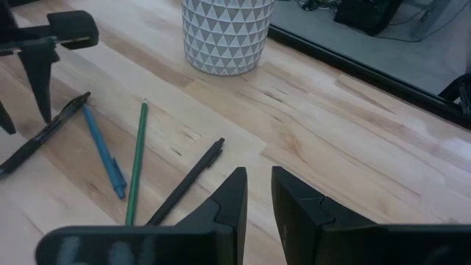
For alignment with the green pencil near (141, 132), would you move the gripper left or right?
Answer:
left
How deep is the black pen near (30, 147) relative to the fingertips, in the gripper's pointing direction (inches)? Digits only.
Answer:
5.4
Relative to the gripper, where exactly is the blue pen near (115, 175): left/right, above/below, ahead/behind (inches)? Digits only. Count left and down and forward as positive.
Answer:
5.4, 2.9, 4.8
What would it take, sideways and vertically, for the arm to point at the white patterned pot near (226, 24) (inches)? Digits only. Use signs: + is left and down.
Answer:
1.0, -3.1
how far sideways is the black pen near (30, 147) from the tool tip
[inches] Digits only. Positive means left.
Answer:
9.2
Moving forward 5 in along where it's aimed, does the hand stay short of the white patterned pot near (226, 24)? Answer yes or no.
Answer:
yes
